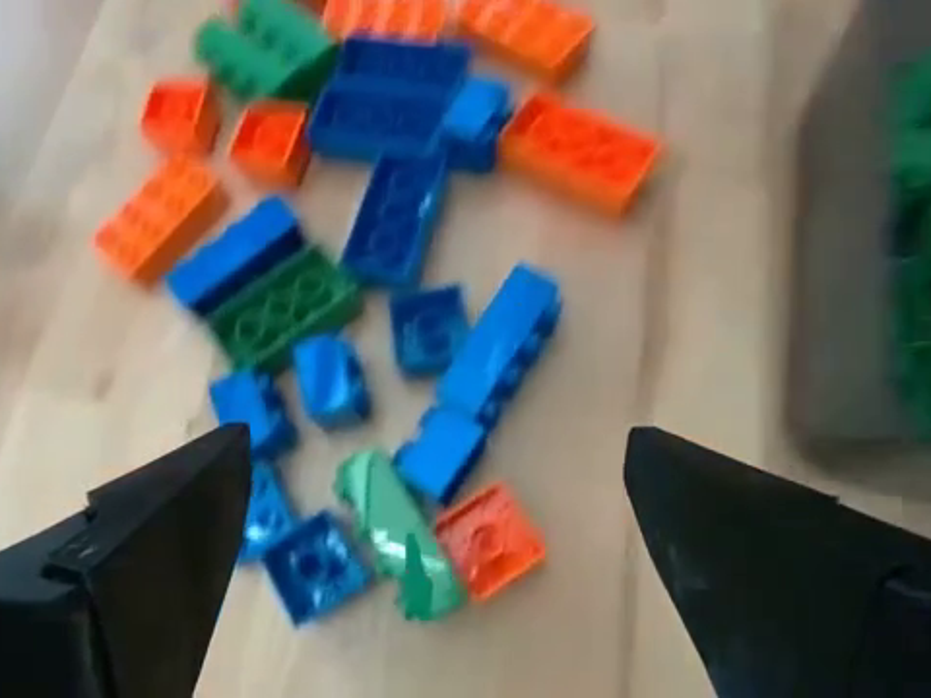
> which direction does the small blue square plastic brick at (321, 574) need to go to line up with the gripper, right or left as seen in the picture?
right
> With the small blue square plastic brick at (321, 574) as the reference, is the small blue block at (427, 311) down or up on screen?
up
